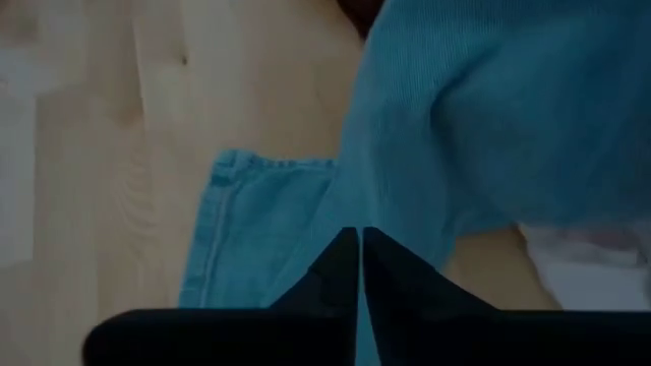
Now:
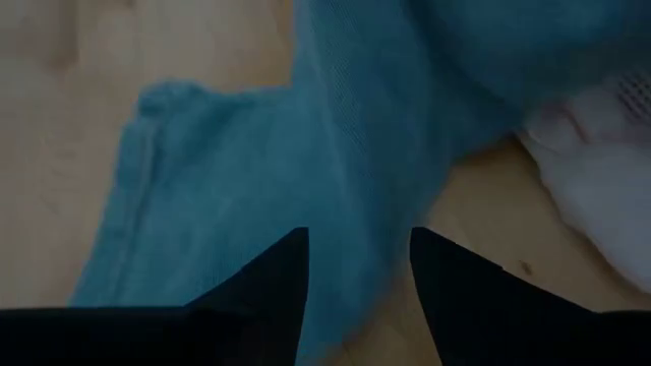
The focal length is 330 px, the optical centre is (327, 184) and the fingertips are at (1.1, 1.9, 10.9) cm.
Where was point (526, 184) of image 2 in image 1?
[516, 257]
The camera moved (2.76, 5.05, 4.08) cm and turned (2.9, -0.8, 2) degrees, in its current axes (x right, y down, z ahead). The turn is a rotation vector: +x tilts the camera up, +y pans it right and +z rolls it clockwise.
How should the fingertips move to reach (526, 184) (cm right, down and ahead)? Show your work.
In image 1: (516, 257)
Lens distortion: small
Corrected for the turn = (516, 257) rotated by (-2.9, 0.8, -2) degrees = (527, 269)
Shift in y = 269 - 184 = 85 px
Pixels from centre = 269 - 184 = 85 px
Depth = (focal length * move down - pixels from centre * move ahead) / shift = (330 * 5.05 - 85 * 4.08) / 85 = (1666.5 - 346.8) / 85 = 1319.7 / 85 = 15.5 cm
Right of the camera = (x - centre x) * depth / focal length = (526 - 327) * 15.5 / 330 = 9.3 cm
Down from the camera = (y - centre y) * depth / focal length = (184 - 184) * 15.5 / 330 = 0.0 cm
From the fingertips = (right, down, depth) - fingertips = (9.3, 0.0, 15.5) - (1.1, 1.9, 10.9) = (8.2, -1.9, 4.6) cm
Between the fingers? no
